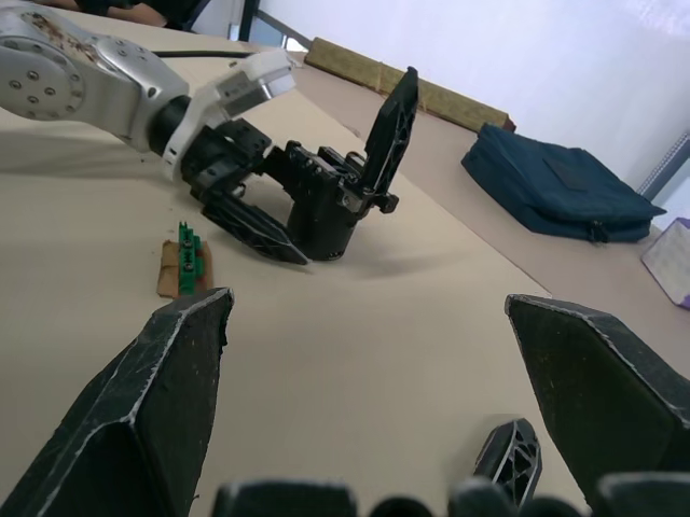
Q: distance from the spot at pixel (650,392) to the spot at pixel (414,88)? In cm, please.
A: 21.6
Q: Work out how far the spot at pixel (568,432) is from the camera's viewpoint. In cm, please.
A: 8.0
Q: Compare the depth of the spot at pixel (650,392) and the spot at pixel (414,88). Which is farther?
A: spot at pixel (414,88)
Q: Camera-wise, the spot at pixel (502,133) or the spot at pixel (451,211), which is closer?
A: spot at pixel (451,211)
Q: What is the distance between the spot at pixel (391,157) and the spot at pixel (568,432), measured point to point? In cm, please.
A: 20.4
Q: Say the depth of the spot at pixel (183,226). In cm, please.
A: 25.7
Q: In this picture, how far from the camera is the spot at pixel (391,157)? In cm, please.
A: 26.1
